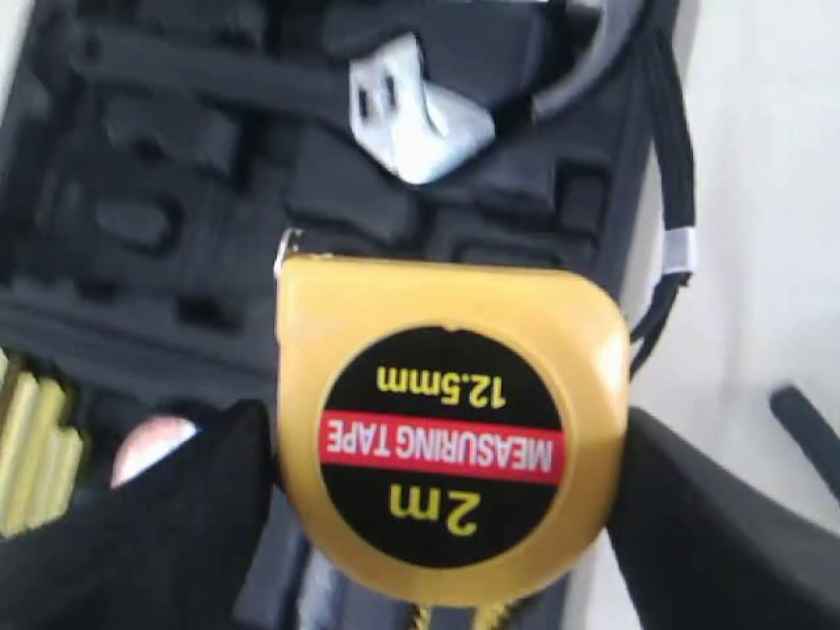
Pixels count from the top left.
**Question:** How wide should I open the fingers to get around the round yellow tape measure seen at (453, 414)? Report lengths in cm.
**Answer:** About 5.7 cm, judging by the image.

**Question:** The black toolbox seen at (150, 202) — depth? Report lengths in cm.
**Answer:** Maybe 27.3 cm.

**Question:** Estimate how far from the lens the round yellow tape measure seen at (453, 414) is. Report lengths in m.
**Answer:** About 0.106 m from the camera.

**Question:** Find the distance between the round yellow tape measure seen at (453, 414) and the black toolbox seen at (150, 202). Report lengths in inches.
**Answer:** ~8.4 in

